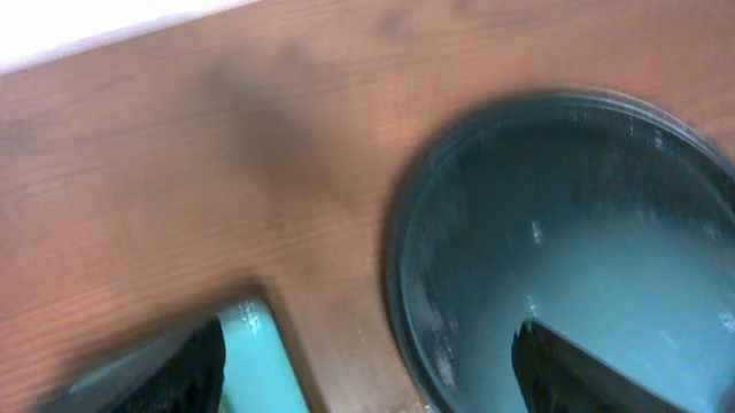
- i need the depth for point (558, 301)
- 12.9 inches
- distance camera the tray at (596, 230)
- 13.7 inches
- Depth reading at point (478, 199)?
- 13.9 inches
